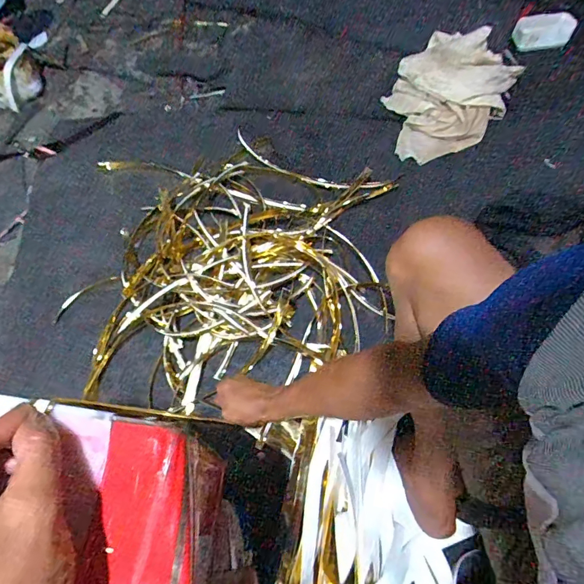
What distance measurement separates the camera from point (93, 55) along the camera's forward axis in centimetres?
112.4

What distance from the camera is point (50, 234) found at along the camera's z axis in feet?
2.848

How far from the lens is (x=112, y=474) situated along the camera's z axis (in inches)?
9.48

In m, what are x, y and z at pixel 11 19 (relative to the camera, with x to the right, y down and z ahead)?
(-0.865, -0.841, 1.270)

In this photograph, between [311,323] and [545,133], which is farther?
[545,133]

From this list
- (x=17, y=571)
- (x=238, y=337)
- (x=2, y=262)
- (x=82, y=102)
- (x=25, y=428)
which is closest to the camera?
(x=17, y=571)

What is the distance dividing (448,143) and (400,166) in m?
0.117

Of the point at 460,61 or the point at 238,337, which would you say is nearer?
the point at 238,337

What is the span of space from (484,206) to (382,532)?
2.210ft

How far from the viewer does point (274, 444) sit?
2.311 ft

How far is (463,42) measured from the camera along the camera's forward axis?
2.893 feet

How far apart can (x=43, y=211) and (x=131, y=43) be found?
52.0 centimetres

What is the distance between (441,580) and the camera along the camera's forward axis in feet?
1.937

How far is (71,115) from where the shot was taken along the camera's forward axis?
3.322 ft

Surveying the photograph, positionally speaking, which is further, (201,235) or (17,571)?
(201,235)

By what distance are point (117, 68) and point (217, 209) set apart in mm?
610

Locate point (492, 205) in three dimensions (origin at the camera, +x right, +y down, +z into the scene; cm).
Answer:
(43.0, -18.5, 88.6)

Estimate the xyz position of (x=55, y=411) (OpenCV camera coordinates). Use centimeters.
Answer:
(-14.2, 7.2, 24.7)

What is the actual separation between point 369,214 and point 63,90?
83.0 cm

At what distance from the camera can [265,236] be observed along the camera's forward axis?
788mm

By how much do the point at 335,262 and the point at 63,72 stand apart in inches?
34.22

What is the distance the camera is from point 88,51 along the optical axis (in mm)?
1128

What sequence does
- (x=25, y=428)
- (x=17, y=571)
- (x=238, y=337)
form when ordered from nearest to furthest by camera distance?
(x=17, y=571) → (x=25, y=428) → (x=238, y=337)
